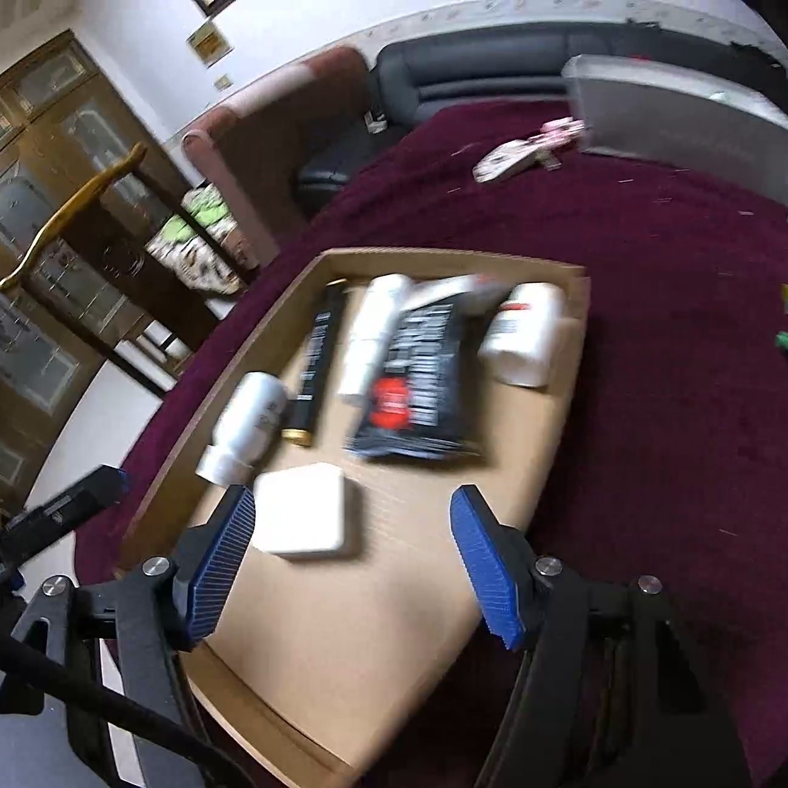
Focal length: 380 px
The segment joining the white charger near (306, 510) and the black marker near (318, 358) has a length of 10.9 cm.
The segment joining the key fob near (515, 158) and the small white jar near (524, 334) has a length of 25.7 cm.
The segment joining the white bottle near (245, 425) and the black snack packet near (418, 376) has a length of 11.5 cm.
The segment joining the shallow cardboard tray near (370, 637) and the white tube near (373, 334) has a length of 17.0 cm.
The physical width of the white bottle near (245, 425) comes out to 3.8 cm.
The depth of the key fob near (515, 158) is 29.5 cm.
